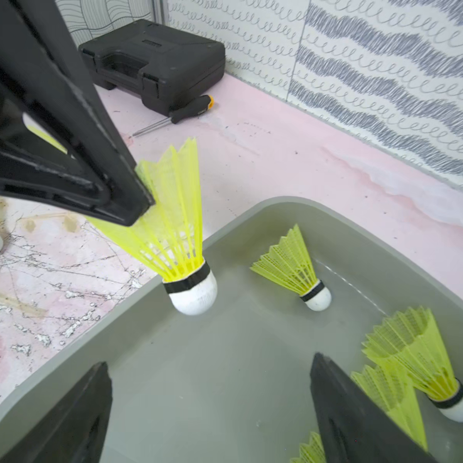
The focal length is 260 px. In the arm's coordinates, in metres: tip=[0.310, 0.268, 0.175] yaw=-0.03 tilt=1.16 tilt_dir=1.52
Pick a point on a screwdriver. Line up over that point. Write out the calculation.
Screwdriver: pixel (183, 112)
Where the gripper would land: (202, 421)
Offset right in the picture: about -0.044 m
Offset up in the picture: about 0.413 m
Picture right, in the arm's axes = (cos(yaw), sin(yaw)) = (cos(-0.03), sin(-0.03)) = (1.000, -0.030)
Picture up, in the arm's axes = (-sin(yaw), cos(yaw)) = (0.030, 1.000)
Move = offset right * picture right + offset up * picture up = -0.044 * (1.000, -0.030) + 0.413 * (0.030, 1.000) = (-0.032, 0.414) m
New position = tip + move = (0.310, 0.268) + (-0.032, 0.414) = (0.278, 0.682) m
Length of the move = sqrt((-0.032)^2 + 0.414^2) = 0.415 m
Already lined up (within 0.02 m)? 0.415 >= 0.02, so no
